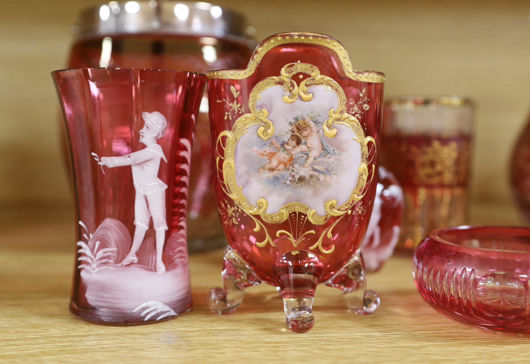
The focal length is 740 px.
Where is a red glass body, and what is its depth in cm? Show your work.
Position in the image: (116, 189)
Edges: (126, 69), (129, 323)
Apparent size = sqrt((129 - 126)**2 + (323 - 69)**2) = 254 px
Actual size ~ 11.4 cm
Distance from the camera = focal length * actual size / apparent size = 740 * 11.4 / 254 = 33.2 cm
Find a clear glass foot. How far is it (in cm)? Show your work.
Position in the image: (298, 287)
Edges: (298, 250), (299, 332)
Apparent size = sqrt((299 - 298)**2 + (332 - 250)**2) = 82 px
Actual size ~ 3.6 cm
Distance from the camera = focal length * actual size / apparent size = 740 * 3.6 / 82 = 32.5 cm
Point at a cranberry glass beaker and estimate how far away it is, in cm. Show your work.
Position in the image: (294, 172)
Edges: (292, 329), (297, 33)
Apparent size = sqrt((297 - 292)**2 + (329 - 33)**2) = 296 px
Actual size ~ 13.3 cm
Distance from the camera = focal length * actual size / apparent size = 740 * 13.3 / 296 = 33.2 cm
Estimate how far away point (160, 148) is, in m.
0.334
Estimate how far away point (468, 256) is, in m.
0.325
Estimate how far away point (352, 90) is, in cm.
33.4
